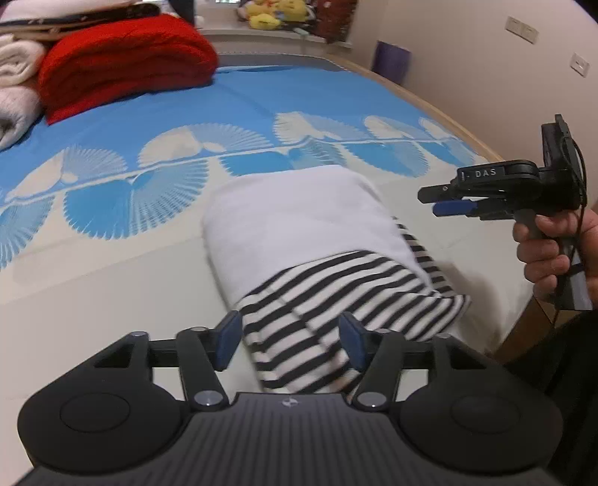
**The bedspread near column 112, row 284 and the red blanket near column 124, row 63: which of them is farther from the lens?**
The red blanket.

**Pixel column 101, row 60 and pixel column 468, row 334: which of them is farther from the lens?**
Pixel column 101, row 60.

**Pixel column 99, row 182 and pixel column 302, row 34: which of them is farther from the lens?**
Pixel column 302, row 34.

**Pixel column 191, row 82 and pixel column 475, row 270: which of them is farther from the lens?**
Pixel column 191, row 82.

**Tell me how far into the scene pixel column 101, row 161 sits, measured from the camera. A rough figure will do.**
~43 cm.

